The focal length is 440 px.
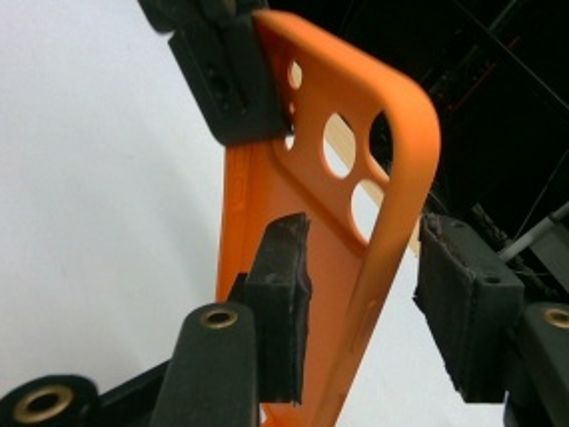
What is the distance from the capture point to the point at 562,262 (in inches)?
57.05

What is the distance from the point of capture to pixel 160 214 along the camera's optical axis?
0.31m

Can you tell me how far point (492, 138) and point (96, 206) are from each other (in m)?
1.69

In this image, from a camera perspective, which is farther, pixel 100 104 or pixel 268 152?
pixel 100 104

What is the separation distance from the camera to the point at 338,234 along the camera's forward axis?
0.11 m

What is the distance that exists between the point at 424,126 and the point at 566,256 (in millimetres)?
1681

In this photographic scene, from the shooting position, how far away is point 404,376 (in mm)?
313

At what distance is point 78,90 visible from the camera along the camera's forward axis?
357mm

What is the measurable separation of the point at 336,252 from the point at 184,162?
0.27 meters

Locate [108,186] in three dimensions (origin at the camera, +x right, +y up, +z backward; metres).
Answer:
(-0.118, 0.018, -0.307)

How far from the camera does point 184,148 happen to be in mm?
370

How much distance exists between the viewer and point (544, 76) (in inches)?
58.39

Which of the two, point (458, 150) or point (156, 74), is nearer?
point (156, 74)

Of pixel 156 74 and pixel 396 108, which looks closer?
pixel 396 108

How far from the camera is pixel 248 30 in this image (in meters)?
0.11

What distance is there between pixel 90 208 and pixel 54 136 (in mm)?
65

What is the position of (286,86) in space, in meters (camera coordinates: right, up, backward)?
(0.001, 0.038, -0.131)

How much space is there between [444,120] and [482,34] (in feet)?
3.33

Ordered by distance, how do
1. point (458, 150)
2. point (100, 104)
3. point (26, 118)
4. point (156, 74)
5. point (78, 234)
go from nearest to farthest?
point (78, 234), point (26, 118), point (100, 104), point (156, 74), point (458, 150)

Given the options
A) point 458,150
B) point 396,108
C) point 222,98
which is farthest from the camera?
point 458,150

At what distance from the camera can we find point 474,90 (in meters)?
1.85

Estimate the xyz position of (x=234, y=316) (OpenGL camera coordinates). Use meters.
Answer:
(-0.008, -0.016, -0.068)

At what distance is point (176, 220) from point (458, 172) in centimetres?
169.2
